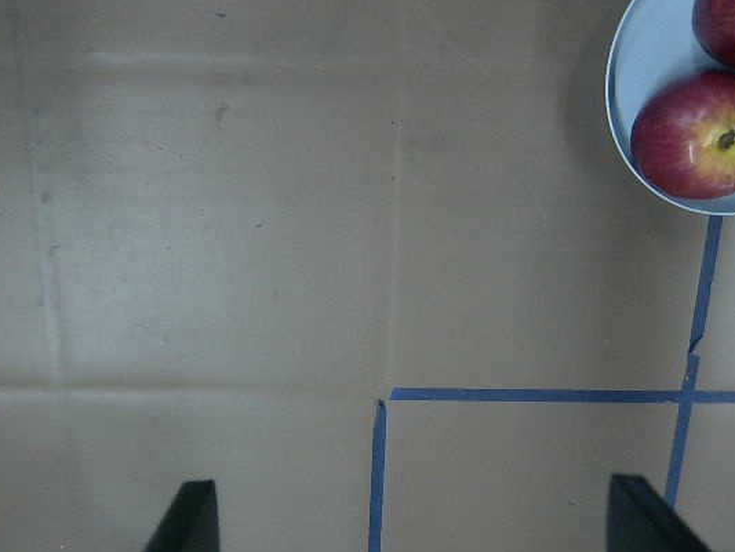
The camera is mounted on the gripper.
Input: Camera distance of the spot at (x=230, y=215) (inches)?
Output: 17.7
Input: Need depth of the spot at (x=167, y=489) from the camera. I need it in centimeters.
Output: 50.8
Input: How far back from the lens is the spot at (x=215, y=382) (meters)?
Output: 0.484
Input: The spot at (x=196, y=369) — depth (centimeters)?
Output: 48.1
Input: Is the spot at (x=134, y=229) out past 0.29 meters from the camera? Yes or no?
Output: yes
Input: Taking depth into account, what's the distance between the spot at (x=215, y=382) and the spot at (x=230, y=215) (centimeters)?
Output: 12.9
